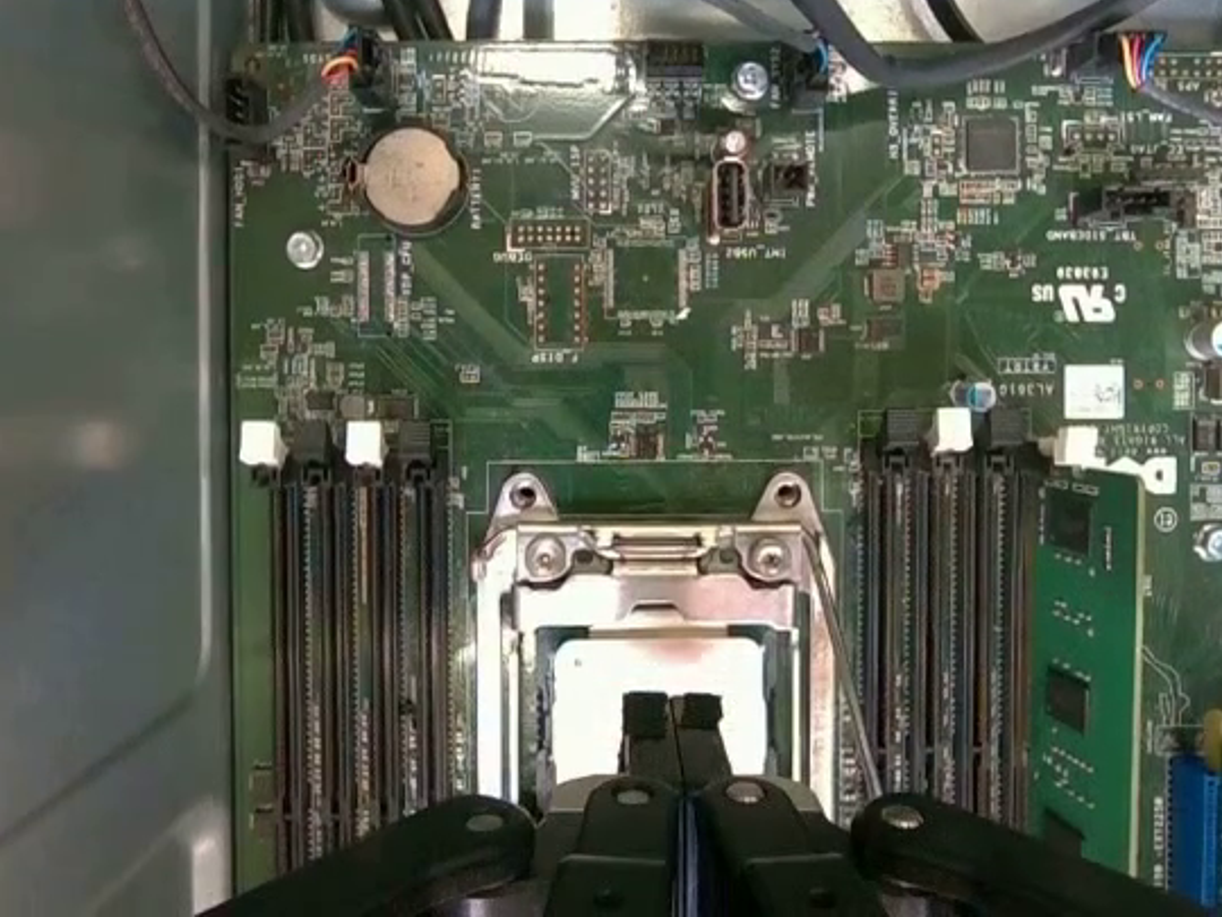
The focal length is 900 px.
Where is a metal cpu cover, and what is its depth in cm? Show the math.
Location: (596, 610)
Opposite edges: (478, 640), (831, 640)
Apparent span = 831 - 478 = 353 px
Actual span: about 7.5 cm
Depth = focal length * actual span / apparent span = 900 * 7.5 / 353 = 19.1 cm
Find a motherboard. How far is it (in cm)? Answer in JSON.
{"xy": [908, 424], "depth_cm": 18.0}
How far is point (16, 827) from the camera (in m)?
0.126
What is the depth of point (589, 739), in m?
0.182
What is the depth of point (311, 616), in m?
0.189
